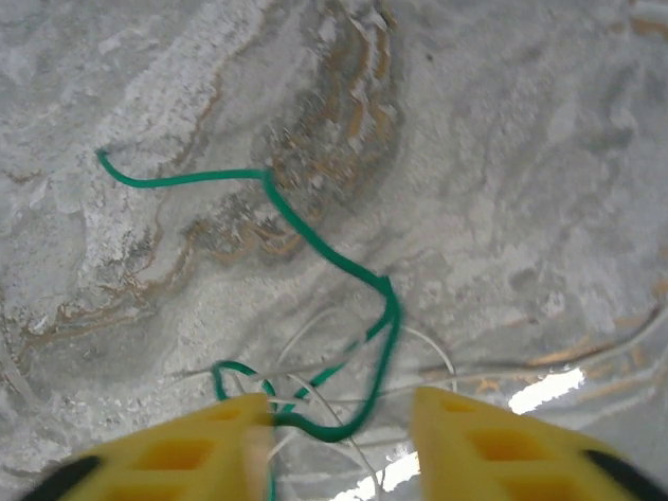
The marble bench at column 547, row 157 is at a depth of 145 millimetres.
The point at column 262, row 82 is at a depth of 160 millimetres.
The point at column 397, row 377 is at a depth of 161 millimetres.
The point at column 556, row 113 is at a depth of 143 millimetres.
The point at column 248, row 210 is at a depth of 165 millimetres.
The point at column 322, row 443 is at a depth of 169 millimetres.
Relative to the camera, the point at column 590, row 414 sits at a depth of 150 millimetres.
